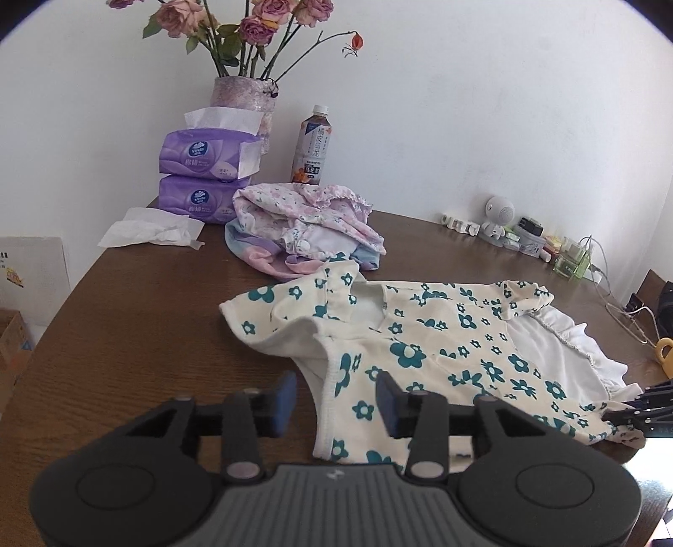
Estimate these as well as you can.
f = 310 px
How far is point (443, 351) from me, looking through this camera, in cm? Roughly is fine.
30
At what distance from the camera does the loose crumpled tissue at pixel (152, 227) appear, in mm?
369
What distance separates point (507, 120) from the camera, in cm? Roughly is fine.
64
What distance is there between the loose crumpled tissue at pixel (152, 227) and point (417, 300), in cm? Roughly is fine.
36
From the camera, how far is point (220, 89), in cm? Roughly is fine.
43
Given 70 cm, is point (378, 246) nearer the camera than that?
yes
